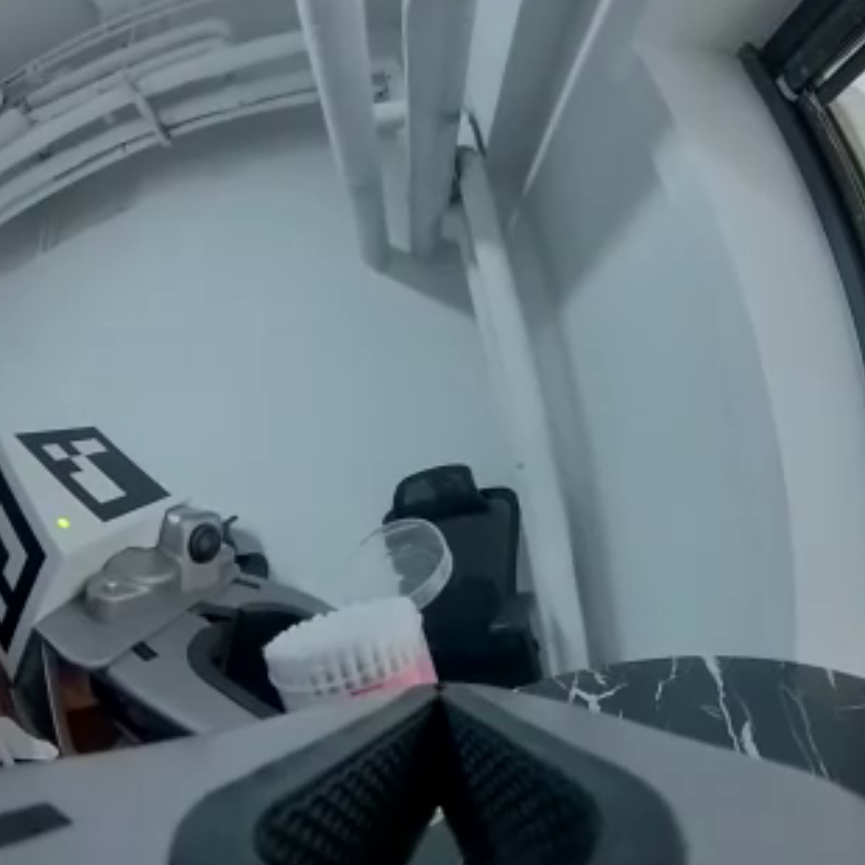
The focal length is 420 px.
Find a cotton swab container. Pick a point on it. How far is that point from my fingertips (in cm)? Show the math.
Where the fingertips would meet: at (422, 673), depth ≈ 10.7 cm
Cotton swab container: at (358, 651), depth ≈ 12.0 cm
Forward = object depth − fingertip depth = 12.0 − 10.7 = 1.3 cm
Right of the fingertips ≈ -2.0 cm
Down from the fingertips ≈ 0.0 cm
Straight-line distance = √(forward² + right² + down²) = √(1.3² + (-2.0)² + 0.0²) = 2.4 cm
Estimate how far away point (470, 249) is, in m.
1.183
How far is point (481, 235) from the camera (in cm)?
107.6
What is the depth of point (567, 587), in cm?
112.4
